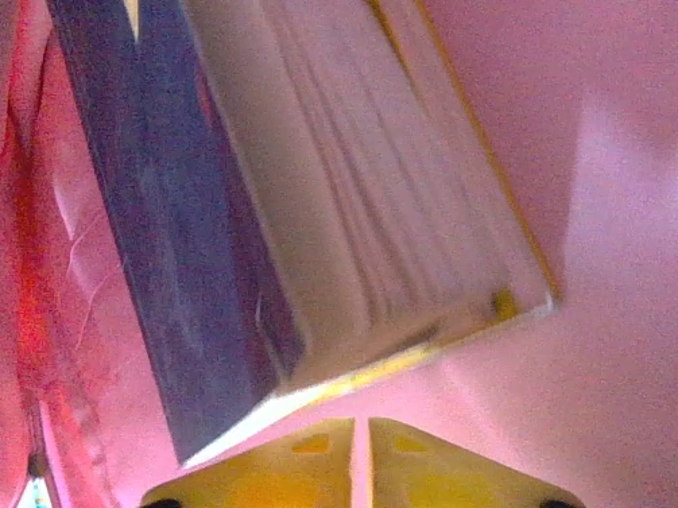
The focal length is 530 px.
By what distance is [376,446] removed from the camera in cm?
7.9

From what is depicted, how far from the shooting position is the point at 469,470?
0.071m

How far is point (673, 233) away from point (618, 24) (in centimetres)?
4.0

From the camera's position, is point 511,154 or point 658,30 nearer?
point 658,30

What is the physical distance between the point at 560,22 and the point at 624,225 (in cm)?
4.2

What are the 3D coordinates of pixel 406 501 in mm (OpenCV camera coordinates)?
(8, 30, 64)

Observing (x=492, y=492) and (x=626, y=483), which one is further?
(x=626, y=483)

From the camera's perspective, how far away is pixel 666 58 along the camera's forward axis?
0.296 feet

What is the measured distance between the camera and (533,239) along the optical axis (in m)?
0.114

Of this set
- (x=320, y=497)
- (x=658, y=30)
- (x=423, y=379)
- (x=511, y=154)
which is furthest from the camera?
(x=423, y=379)

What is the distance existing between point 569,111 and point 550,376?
57 millimetres

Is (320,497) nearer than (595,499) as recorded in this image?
Yes

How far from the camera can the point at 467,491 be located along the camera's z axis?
71mm

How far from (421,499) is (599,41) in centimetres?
8.7

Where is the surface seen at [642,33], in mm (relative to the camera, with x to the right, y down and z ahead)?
(54, -40, 92)

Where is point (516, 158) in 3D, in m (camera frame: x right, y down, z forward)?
(0.039, -0.021, 0.114)

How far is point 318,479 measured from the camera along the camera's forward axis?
2.76 inches

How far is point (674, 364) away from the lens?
9.6 centimetres

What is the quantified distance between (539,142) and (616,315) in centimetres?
3.9

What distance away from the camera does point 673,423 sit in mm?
98

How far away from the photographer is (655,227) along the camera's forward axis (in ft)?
0.313

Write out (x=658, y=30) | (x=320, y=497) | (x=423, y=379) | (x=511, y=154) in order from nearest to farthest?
(x=320, y=497) → (x=658, y=30) → (x=511, y=154) → (x=423, y=379)

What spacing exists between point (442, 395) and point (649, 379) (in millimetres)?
52
